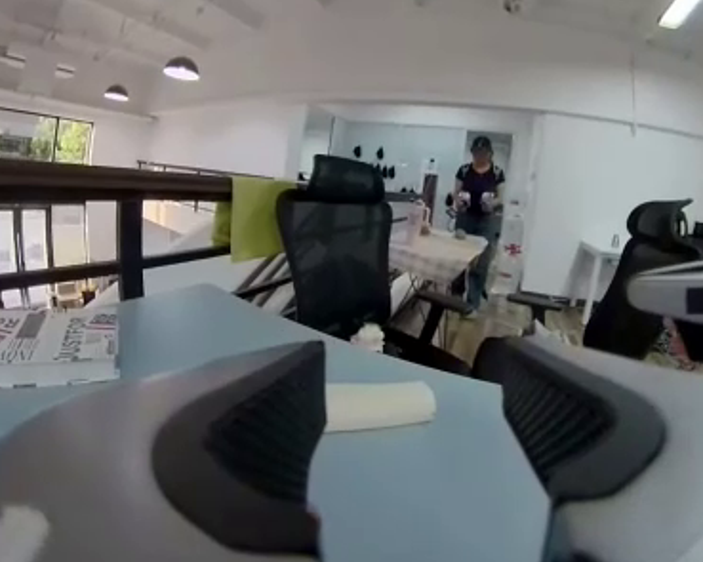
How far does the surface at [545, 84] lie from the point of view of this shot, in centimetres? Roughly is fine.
207 cm
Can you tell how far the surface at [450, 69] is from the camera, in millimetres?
2494 mm
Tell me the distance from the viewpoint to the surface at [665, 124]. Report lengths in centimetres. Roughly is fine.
156 cm
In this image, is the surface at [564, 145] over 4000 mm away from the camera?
No
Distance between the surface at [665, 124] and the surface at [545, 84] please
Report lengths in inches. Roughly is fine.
58 in
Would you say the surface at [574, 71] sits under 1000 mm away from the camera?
No
